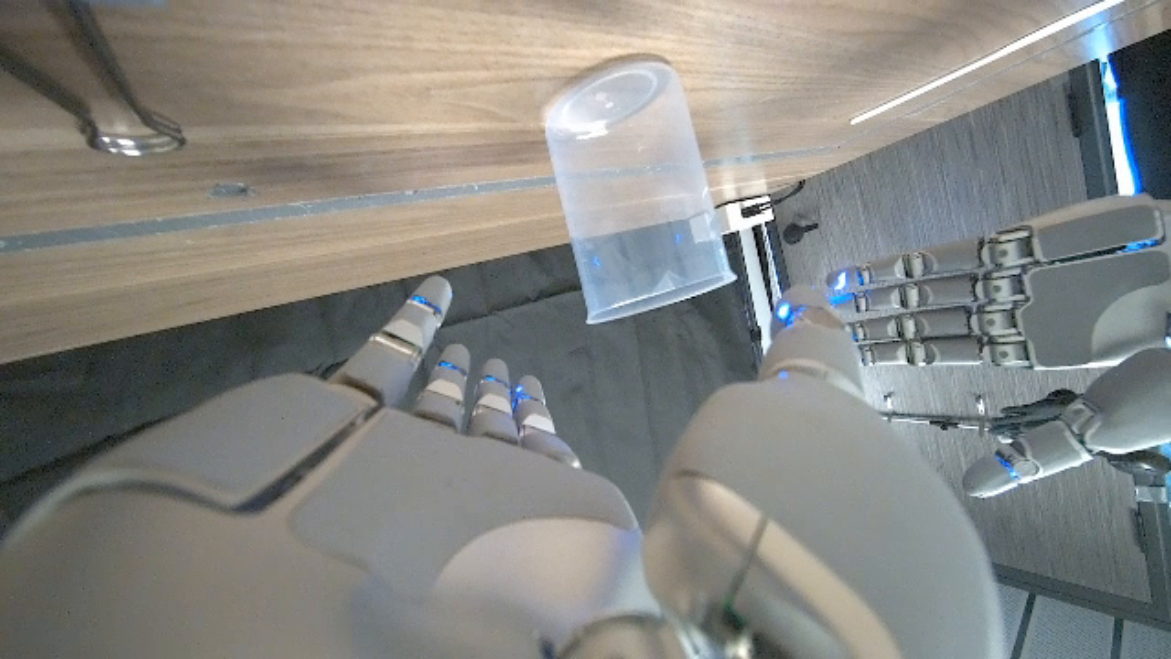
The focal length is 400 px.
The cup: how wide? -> 6.6 cm
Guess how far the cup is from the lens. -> 17.7 cm
